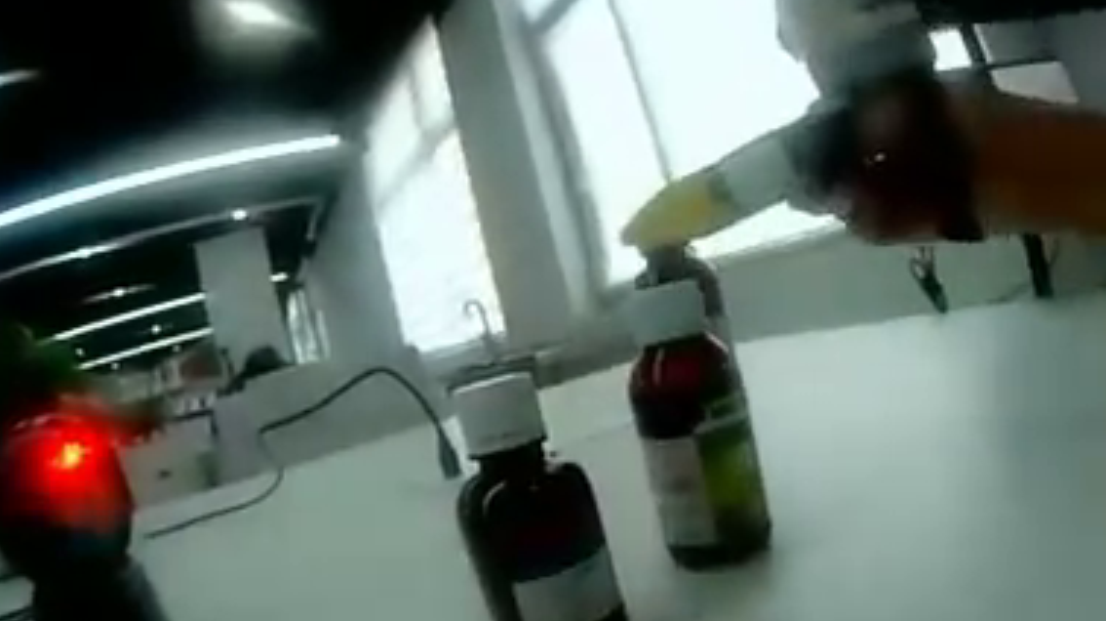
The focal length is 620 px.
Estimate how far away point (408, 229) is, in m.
4.090
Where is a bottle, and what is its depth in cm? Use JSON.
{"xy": [528, 505], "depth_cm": 20.1}
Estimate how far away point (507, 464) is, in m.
0.205
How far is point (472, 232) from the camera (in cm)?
331.2
